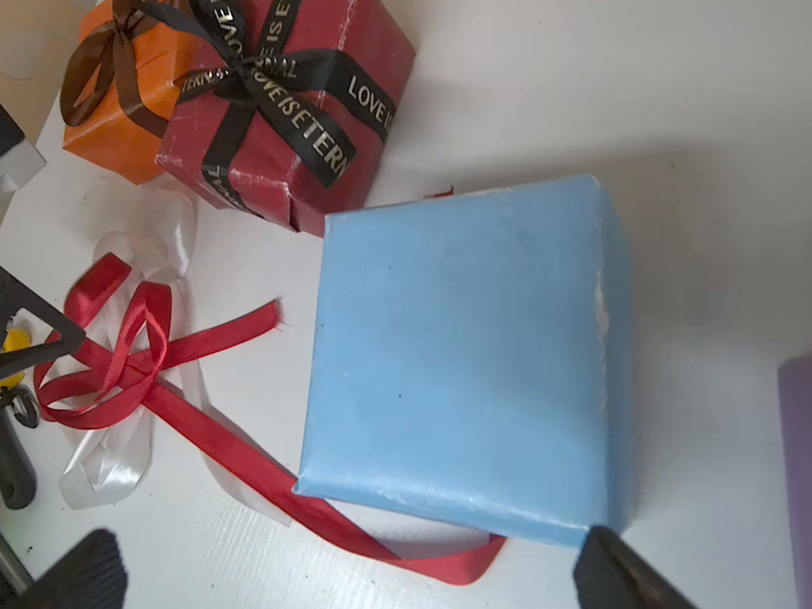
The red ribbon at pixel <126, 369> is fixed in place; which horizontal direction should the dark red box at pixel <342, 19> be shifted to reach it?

left

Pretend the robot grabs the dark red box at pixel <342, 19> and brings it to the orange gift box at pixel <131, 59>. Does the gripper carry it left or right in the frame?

left

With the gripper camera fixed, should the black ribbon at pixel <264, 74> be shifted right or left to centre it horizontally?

right

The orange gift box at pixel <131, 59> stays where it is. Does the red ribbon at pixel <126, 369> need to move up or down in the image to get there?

up

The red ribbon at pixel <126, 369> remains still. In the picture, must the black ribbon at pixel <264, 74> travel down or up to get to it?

down

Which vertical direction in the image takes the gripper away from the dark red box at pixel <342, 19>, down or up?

down

